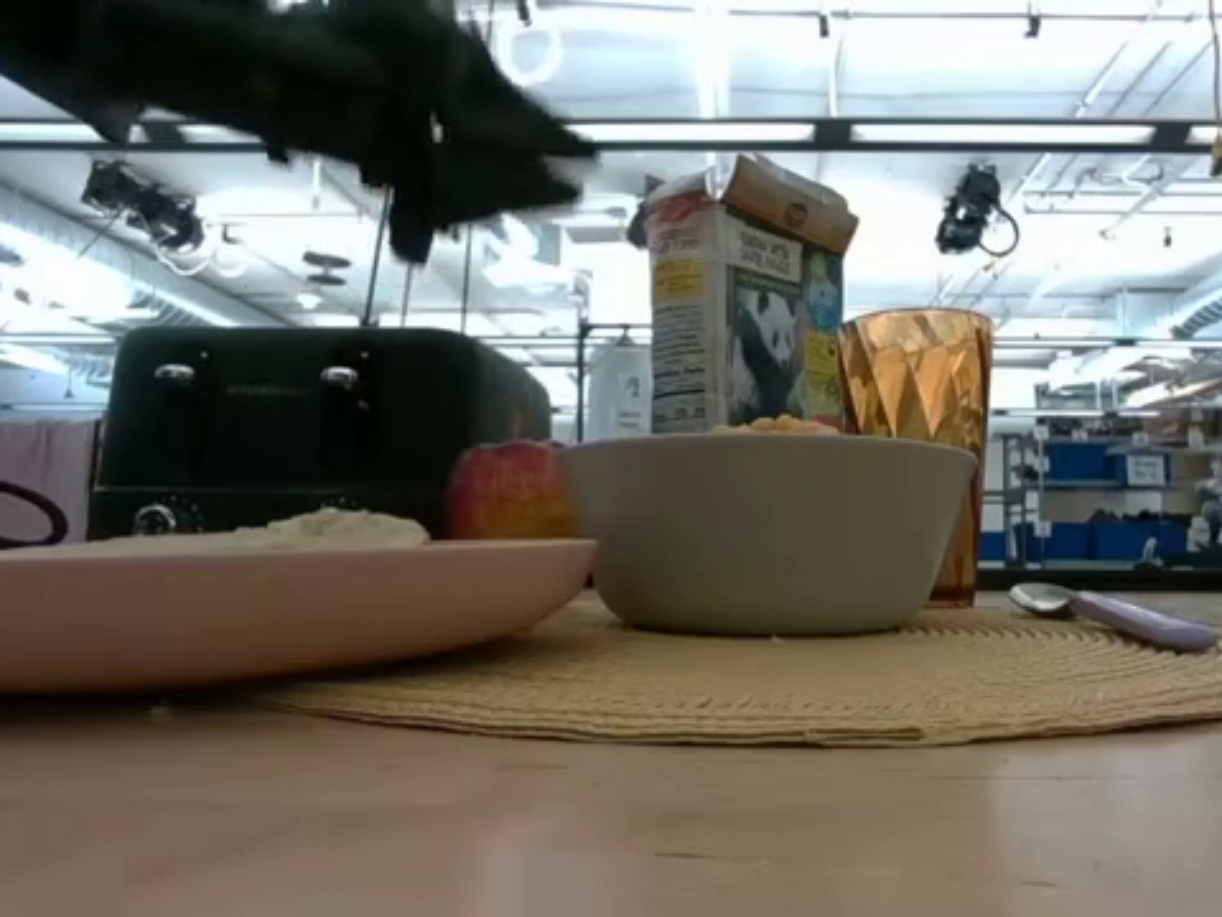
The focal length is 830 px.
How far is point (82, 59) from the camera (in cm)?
34.3
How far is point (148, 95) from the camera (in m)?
0.36
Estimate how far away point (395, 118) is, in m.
0.39
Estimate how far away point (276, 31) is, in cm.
35.6
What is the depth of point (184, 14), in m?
0.34
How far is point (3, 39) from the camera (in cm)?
34.9
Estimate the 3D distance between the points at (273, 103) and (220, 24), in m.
0.04
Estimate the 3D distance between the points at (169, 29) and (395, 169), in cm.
10.0
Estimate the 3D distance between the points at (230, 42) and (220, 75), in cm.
1.4
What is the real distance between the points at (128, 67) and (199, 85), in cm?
2.7
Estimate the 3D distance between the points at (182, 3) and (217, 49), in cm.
2.3
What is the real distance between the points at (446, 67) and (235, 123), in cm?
10.2
